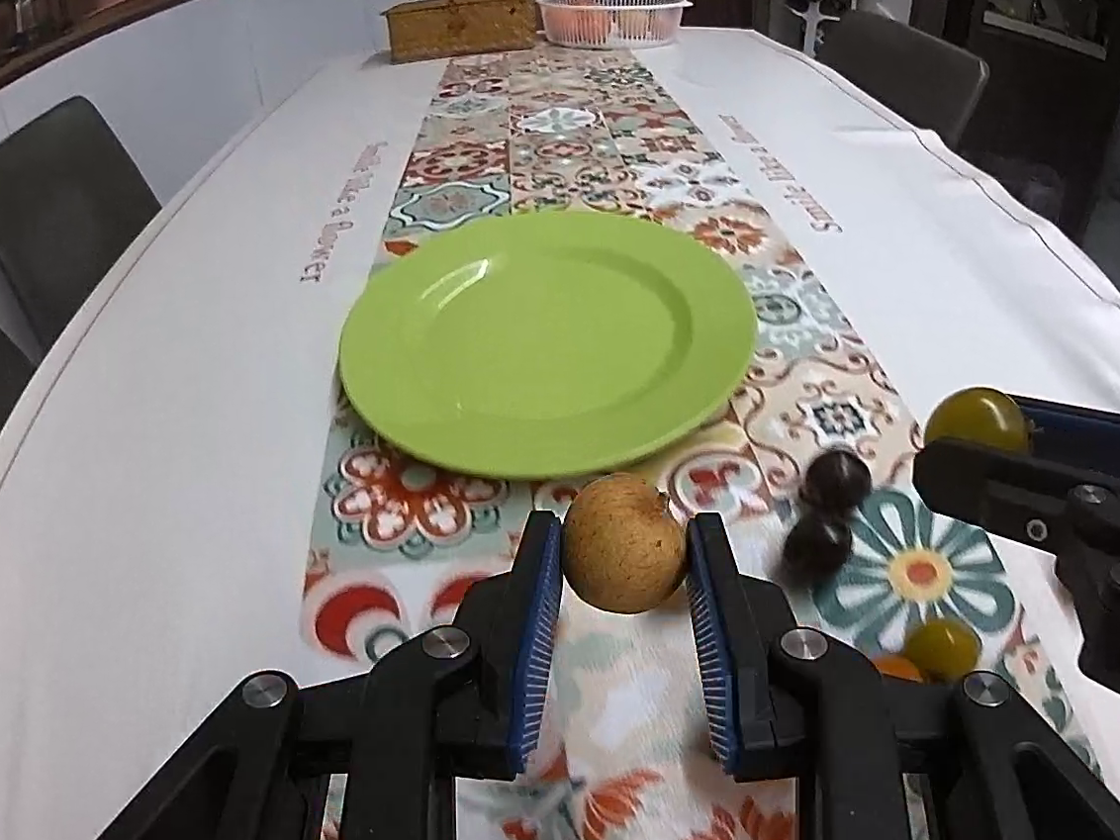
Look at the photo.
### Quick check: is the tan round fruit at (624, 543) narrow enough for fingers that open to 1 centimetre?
No

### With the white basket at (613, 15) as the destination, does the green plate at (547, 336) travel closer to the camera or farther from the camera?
farther

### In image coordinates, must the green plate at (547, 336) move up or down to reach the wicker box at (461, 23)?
up

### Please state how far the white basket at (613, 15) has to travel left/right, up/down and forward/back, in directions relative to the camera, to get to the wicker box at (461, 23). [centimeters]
left 25.4, down 0.4, back 0.8

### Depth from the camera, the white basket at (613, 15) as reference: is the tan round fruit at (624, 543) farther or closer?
closer

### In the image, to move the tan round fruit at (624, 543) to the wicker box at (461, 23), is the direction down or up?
up

